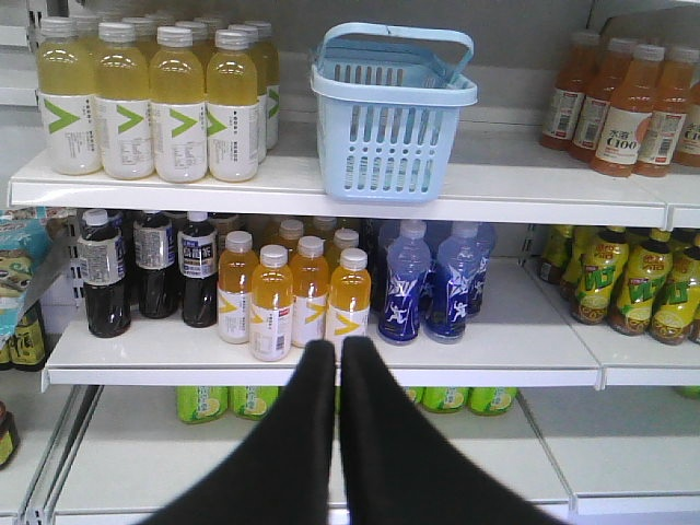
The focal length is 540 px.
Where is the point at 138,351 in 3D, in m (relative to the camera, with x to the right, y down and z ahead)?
(-0.309, 0.173, 0.849)

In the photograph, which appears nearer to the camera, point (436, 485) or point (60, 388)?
point (436, 485)

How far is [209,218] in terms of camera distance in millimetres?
866

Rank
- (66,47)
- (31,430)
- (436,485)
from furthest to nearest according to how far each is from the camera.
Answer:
(31,430), (66,47), (436,485)

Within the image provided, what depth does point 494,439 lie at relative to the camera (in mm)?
1081

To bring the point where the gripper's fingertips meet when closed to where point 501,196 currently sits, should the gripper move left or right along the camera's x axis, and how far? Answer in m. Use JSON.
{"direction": "right", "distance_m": 0.230}

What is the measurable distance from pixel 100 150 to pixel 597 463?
102.9 cm

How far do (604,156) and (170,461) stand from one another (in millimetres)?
823

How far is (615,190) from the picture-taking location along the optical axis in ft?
2.649

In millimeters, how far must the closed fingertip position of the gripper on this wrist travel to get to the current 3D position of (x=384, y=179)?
569

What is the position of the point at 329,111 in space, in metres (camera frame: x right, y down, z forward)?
(-0.007, -0.152, 0.630)

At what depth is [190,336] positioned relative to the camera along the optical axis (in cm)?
88.8

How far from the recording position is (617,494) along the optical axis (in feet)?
3.228

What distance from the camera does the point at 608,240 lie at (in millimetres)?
943

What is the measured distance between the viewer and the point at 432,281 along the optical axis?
913mm

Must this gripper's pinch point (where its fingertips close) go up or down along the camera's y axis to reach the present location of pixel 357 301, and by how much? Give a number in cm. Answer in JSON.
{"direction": "down", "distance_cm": 6.1}

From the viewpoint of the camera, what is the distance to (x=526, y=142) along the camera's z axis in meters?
0.995

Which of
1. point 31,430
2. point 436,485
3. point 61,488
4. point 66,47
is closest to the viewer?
point 436,485

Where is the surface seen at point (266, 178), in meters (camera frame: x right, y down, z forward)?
(-0.095, -0.085, 0.737)

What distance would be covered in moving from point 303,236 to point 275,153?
0.465 ft

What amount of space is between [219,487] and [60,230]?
1067 millimetres

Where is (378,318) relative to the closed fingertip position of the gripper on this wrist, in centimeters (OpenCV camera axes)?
(7.5, 10.7, 82.8)

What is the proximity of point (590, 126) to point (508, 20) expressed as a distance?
0.807 ft

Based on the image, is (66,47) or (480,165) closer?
(66,47)

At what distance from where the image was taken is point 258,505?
0.198 feet

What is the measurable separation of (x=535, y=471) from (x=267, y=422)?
109.5 cm
